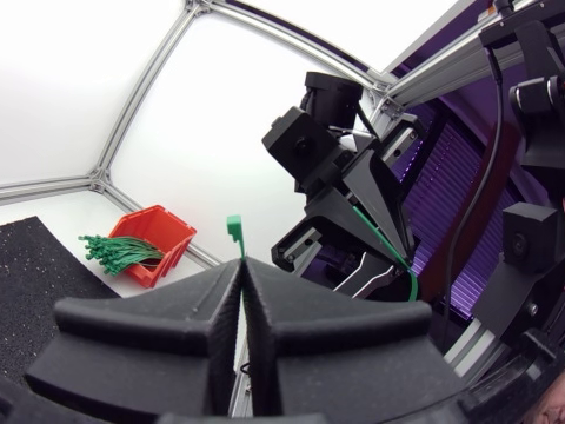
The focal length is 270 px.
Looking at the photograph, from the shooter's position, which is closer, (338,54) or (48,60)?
(48,60)

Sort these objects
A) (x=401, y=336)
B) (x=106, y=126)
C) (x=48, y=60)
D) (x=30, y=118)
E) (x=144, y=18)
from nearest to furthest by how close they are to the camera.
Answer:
(x=401, y=336) → (x=48, y=60) → (x=30, y=118) → (x=144, y=18) → (x=106, y=126)

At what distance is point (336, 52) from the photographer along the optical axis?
0.721 meters

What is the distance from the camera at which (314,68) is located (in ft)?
2.441

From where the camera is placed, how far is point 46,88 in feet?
1.264

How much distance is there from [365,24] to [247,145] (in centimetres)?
48.8

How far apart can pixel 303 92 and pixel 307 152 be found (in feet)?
2.102

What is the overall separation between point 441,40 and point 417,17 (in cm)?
167.2

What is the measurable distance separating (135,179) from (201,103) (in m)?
0.345

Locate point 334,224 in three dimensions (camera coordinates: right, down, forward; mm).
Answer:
(34, 8, 173)

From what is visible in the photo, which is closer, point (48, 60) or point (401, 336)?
point (401, 336)

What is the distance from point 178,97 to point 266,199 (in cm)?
43.9

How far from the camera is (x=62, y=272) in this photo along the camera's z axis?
1.273ft

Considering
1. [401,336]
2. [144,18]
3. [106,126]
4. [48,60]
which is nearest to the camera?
[401,336]

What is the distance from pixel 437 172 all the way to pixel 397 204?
8.992 feet

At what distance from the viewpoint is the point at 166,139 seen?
78.0cm

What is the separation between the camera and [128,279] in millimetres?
536

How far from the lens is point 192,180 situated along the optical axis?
0.805 meters

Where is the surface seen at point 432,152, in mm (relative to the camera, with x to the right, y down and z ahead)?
(1560, -565, 2385)

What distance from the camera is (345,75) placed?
739mm

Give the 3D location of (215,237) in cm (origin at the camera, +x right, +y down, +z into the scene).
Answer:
(-21.2, 8.3, 83.9)

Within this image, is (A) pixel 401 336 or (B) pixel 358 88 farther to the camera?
(B) pixel 358 88

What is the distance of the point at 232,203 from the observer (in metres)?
0.818
